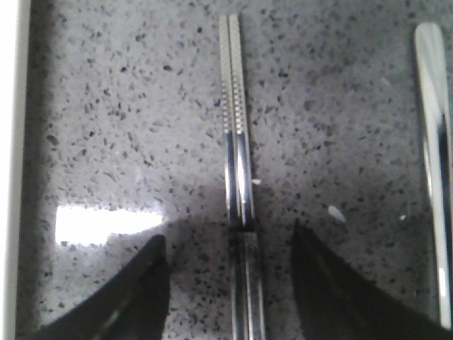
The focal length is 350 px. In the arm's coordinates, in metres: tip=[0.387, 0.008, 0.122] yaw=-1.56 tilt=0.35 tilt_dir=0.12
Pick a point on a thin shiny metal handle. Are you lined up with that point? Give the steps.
Thin shiny metal handle: pixel (429, 52)
Going straight down, the gripper lands at: (233, 250)
Gap right in the picture ≈ 0.068 m
Gap up in the picture ≈ 0.067 m
Picture right, in the arm's axes = (cos(yaw), sin(yaw)) = (cos(-1.56), sin(-1.56)) = (0.011, -1.000)
Picture up, in the arm's axes = (-sin(yaw), cos(yaw)) = (1.000, 0.011)
Move = gap right · picture right + gap up · picture up = 0.068 · (0.011, -1.000) + 0.067 · (1.000, 0.011) = (0.068, -0.067) m
Goal = tip + move = (0.387, 0.008) + (0.068, -0.067) = (0.455, -0.059) m
Distance to move = √(0.068² + (-0.067)²) = 0.095 m
Lined up (within 0.02 m)? 0.095 ≥ 0.02, so no
